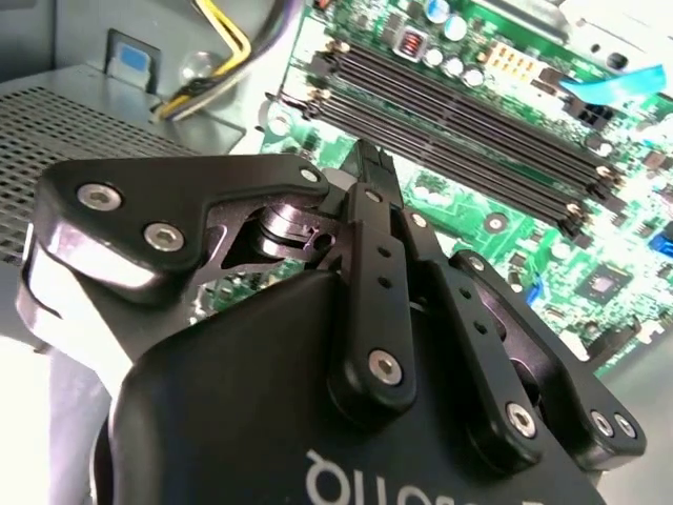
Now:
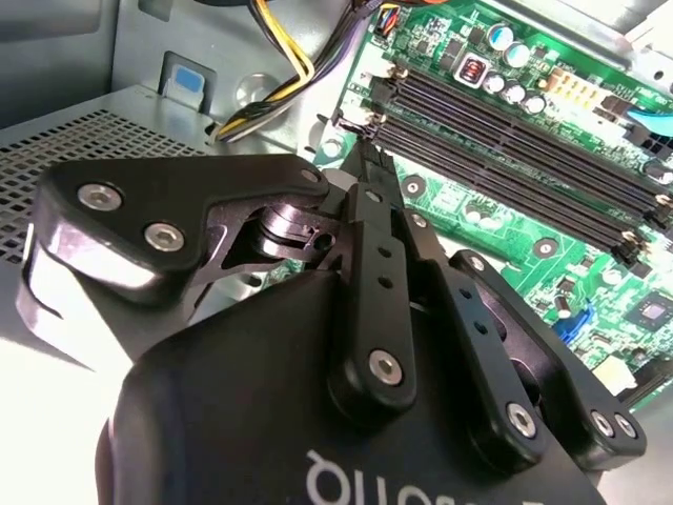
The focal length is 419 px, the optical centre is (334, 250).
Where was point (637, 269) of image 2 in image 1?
[579, 241]
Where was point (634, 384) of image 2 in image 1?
[586, 357]
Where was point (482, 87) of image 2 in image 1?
[421, 61]
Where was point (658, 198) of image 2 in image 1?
[599, 170]
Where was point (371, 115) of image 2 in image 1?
[313, 90]
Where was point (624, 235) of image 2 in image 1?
[568, 208]
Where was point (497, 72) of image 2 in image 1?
[438, 45]
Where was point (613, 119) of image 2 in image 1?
[552, 92]
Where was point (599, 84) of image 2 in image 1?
[537, 57]
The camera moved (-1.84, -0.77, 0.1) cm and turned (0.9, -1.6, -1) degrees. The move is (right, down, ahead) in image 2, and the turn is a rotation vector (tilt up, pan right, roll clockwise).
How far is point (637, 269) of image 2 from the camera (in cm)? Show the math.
Match in image 1: (579, 241)
Lens distortion: small
Corrected for the turn = (579, 241) rotated by (-0.9, 1.6, 1) degrees = (595, 252)
Shift in x = 595 - 637 = -42 px
Pixels from centre = 595 - 334 = 261 px
Depth = (focal length × move right - pixels from centre × move ahead) / shift = (419 × (-1.84) - 261 × 0.1) / (-42) = (-770.96 - 26.1) / (-42) = -797.06 / (-42) = 19.0 cm
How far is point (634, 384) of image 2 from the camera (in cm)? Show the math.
Match in image 1: (586, 357)
Lens distortion: small
Corrected for the turn = (586, 357) rotated by (-0.9, 1.6, 1) degrees = (601, 371)
Shift in x = 601 - 634 = -33 px
Pixels from centre = 601 - 334 = 267 px
Depth = (focal length × move right - pixels from centre × move ahead) / shift = (419 × (-1.84) - 267 × 0.1) / (-33) = (-770.96 - 26.7) / (-33) = -797.66 / (-33) = 24.2 cm
